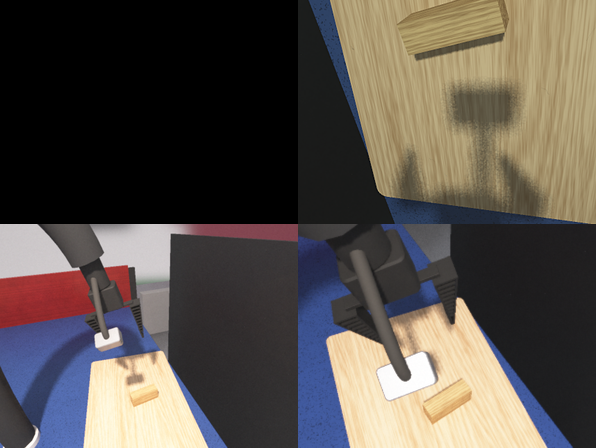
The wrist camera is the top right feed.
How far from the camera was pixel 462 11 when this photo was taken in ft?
0.900

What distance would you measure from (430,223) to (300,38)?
58.2 cm

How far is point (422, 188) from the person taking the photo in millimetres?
459

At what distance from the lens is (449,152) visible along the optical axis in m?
0.413

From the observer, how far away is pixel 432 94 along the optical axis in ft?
1.230

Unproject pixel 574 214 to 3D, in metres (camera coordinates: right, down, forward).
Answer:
(0.160, 0.128, 0.415)

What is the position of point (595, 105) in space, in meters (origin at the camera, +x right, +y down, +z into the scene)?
(0.153, -0.007, 0.334)

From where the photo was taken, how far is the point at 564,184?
0.395 meters

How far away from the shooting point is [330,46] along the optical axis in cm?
37.6

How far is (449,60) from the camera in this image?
0.347 meters

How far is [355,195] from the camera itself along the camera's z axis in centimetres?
99.3

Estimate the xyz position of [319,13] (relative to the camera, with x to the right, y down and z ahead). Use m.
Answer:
(-0.146, -0.112, 0.357)

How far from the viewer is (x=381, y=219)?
3.702ft
